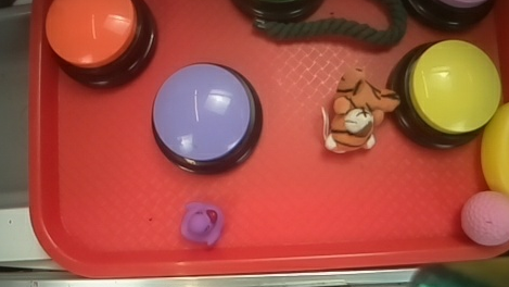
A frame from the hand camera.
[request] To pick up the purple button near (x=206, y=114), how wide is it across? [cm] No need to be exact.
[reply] Side to side, the width of the purple button near (x=206, y=114) is about 8 centimetres.
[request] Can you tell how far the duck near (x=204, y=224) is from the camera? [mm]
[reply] In this image, the depth of the duck near (x=204, y=224) is roughly 264 millimetres.
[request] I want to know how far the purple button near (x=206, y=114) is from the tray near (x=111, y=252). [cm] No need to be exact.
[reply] The real-world distance between the purple button near (x=206, y=114) and the tray near (x=111, y=252) is approximately 13 centimetres.
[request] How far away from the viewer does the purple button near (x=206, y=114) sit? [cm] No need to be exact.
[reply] Looking through the camera, the purple button near (x=206, y=114) is about 25 centimetres away.
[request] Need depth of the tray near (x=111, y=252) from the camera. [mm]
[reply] The estimated depth of the tray near (x=111, y=252) from the camera is 279 millimetres.
